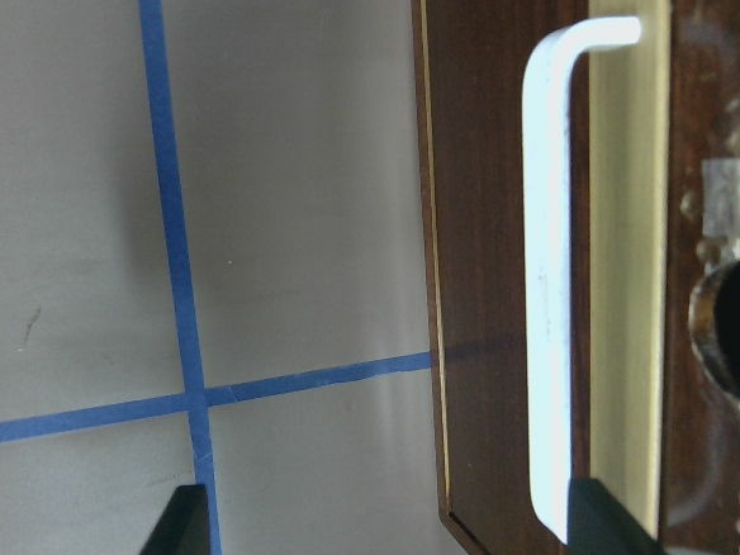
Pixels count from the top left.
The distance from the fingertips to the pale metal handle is 12.3 cm.
